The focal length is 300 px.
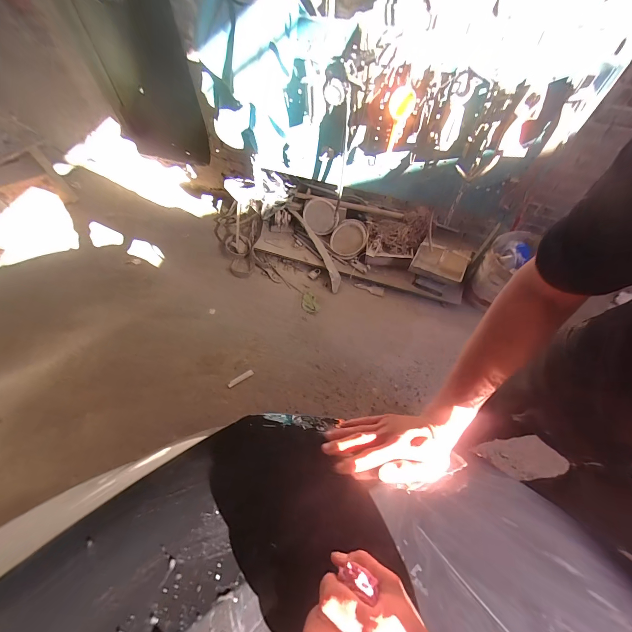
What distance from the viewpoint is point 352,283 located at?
1.743 m

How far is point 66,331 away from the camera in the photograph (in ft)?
5.216

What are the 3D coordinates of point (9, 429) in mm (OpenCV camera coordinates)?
(-1411, 521, 1363)

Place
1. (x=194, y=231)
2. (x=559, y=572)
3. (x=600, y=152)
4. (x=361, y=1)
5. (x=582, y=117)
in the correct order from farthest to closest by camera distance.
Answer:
1. (x=194, y=231)
2. (x=600, y=152)
3. (x=361, y=1)
4. (x=582, y=117)
5. (x=559, y=572)

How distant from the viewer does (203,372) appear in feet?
4.851

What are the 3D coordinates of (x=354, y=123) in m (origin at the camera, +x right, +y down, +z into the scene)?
(0.149, -0.734, 1.132)

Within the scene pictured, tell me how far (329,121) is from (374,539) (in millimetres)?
1313

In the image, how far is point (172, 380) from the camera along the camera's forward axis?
4.787ft

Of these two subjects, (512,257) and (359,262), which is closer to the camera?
(512,257)

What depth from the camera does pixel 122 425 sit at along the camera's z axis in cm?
133.2

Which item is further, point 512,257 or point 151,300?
point 151,300

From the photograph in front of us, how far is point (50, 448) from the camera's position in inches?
50.87

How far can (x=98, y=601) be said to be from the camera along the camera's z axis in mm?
318

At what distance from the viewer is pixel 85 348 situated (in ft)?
5.037

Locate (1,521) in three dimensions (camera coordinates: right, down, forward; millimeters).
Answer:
(-1206, 787, 1138)

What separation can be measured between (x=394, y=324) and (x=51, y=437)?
5.634 ft

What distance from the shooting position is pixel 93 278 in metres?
1.773

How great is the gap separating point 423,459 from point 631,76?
155.7cm

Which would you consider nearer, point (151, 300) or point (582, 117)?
point (582, 117)

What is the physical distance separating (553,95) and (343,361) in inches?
48.84

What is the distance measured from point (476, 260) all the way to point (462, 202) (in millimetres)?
449

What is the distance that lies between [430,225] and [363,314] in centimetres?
62.3

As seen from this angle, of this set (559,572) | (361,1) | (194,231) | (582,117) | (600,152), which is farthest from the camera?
(194,231)
